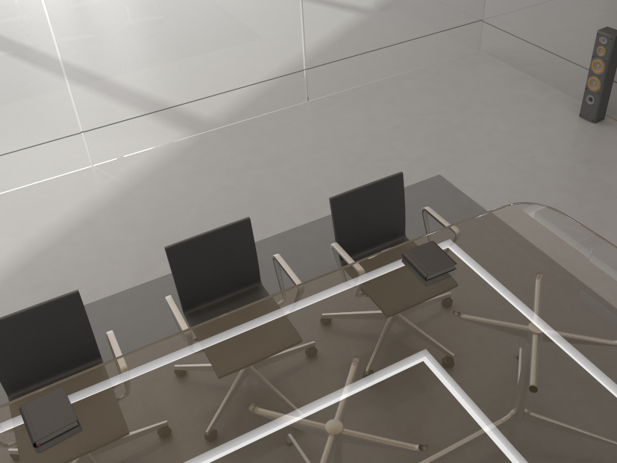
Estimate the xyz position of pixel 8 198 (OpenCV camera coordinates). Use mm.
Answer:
(-2187, -242, 4784)

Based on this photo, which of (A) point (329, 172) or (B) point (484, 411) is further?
(A) point (329, 172)

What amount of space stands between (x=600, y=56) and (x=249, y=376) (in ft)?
12.5

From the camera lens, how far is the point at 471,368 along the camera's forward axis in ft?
8.03

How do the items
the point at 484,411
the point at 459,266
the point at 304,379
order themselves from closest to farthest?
1. the point at 484,411
2. the point at 304,379
3. the point at 459,266

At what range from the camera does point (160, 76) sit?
493cm

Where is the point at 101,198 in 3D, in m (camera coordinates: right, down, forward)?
(-1.49, -0.24, 4.71)

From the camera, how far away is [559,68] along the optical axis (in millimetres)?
5476

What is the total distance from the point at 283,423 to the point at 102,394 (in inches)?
27.0

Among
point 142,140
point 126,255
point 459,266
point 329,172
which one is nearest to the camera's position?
point 459,266

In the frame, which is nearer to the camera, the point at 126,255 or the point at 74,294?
the point at 74,294

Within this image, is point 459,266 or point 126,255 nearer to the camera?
point 459,266

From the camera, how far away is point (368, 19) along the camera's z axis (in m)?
5.52

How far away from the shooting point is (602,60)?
4.85m

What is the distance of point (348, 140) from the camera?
5.15 metres

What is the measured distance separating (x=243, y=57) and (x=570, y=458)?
12.8ft

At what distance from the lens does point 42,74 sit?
14.8 feet

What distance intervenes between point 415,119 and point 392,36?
2.95 ft

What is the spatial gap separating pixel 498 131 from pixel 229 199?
2155mm

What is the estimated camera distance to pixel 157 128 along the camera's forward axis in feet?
16.9

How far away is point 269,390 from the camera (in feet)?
7.93

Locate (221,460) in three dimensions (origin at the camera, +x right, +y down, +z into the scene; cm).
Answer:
(-29, 76, 221)

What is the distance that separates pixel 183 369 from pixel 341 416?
2.07ft
